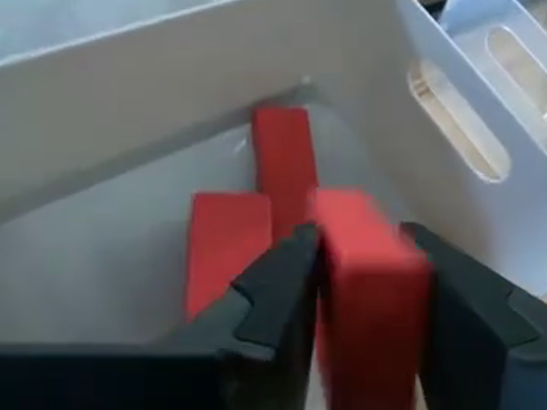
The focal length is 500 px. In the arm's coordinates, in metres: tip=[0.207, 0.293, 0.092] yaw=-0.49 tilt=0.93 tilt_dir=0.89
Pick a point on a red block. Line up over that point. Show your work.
Red block: at (375, 302)
Where the gripper would land: (365, 248)
Offset right in the picture ~ -0.007 m
Offset up in the picture ~ -0.019 m
Picture right, in the arm's axes = (cos(yaw), sin(yaw)) = (cos(-0.49), sin(-0.49)) = (0.882, -0.471)
Picture up, in the arm's axes = (-sin(yaw), cos(yaw)) = (0.471, 0.882)
Move = offset right * picture right + offset up * picture up = -0.007 * (0.882, -0.471) + (-0.019) * (0.471, 0.882) = (-0.015, -0.013) m
Target = tip + move = (0.207, 0.293) + (-0.015, -0.013) = (0.192, 0.280) m
Distance to move = sqrt((-0.015)**2 + (-0.013)**2) = 0.01985 m
Lined up before moving (within 0.02 m)? 0.01985 < 0.02, so yes
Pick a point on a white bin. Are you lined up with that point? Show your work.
White bin: at (73, 138)
Where the gripper would land: (365, 248)
Offset right in the picture ~ -0.084 m
Offset up in the picture ~ 0.058 m
Picture right, in the arm's axes = (cos(yaw), sin(yaw)) = (cos(-0.49), sin(-0.49)) = (0.882, -0.471)
Picture up, in the arm's axes = (-sin(yaw), cos(yaw)) = (0.471, 0.882)
Move = offset right * picture right + offset up * picture up = -0.084 * (0.882, -0.471) + 0.058 * (0.471, 0.882) = (-0.047, 0.091) m
Target = tip + move = (0.207, 0.293) + (-0.047, 0.091) = (0.160, 0.384) m
Distance to move = sqrt((-0.047)**2 + 0.091**2) = 0.102 m
Lined up (within 0.02 m)? 0.102 >= 0.02, so no
